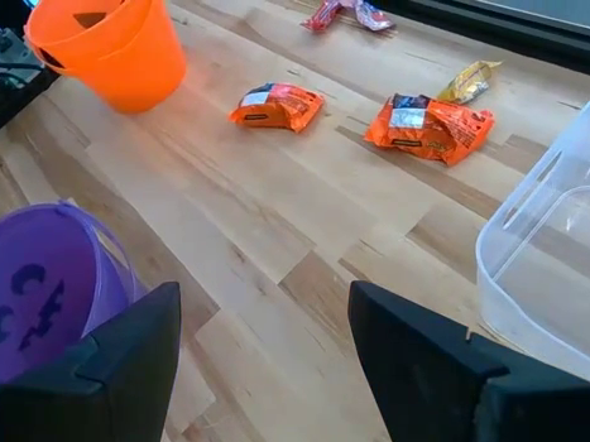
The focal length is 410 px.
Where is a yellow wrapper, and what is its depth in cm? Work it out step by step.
Location: (469, 86)
Edge pixels: (449, 101), (495, 62)
Size in pixels = sqrt((495 - 449)^2 + (101 - 62)^2) = 60 px
True size ≈ 4.8 cm
Distance from the camera = focal length * true size / size in pixels = 410 * 4.8 / 60 = 32.8 cm
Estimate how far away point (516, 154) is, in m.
0.29
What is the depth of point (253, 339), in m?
0.30
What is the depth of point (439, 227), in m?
0.29
